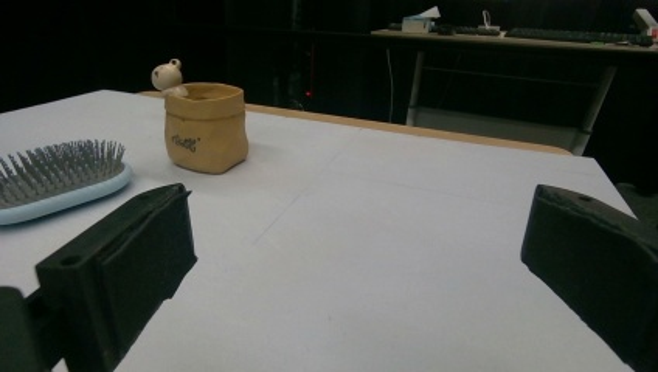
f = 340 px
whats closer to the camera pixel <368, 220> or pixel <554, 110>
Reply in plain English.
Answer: Pixel <368, 220> is closer.
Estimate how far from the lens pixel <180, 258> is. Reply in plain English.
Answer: Estimated at 8.5 cm.
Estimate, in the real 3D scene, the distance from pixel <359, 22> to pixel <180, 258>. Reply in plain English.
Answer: Roughly 166.7 cm.
